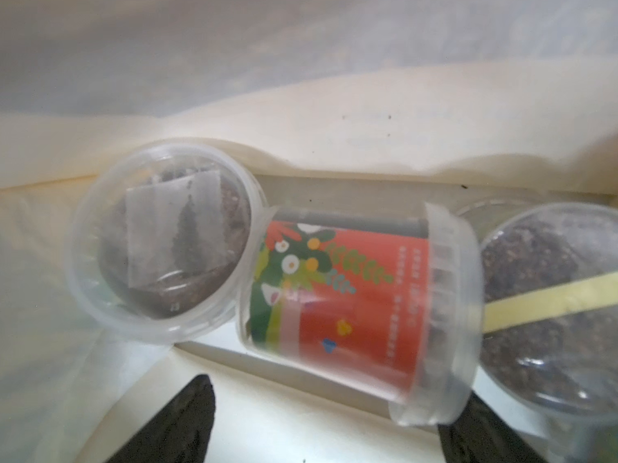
Okay, the spot at pixel 35,450 versus the spot at pixel 616,238: which one's closer to the camera?
=> The spot at pixel 616,238
How far is the spot at pixel 573,250 from where the picture was taken?
=> Around 74 millimetres
The spot at pixel 422,438 and the spot at pixel 33,394: which one is nearer to the camera?
=> The spot at pixel 422,438
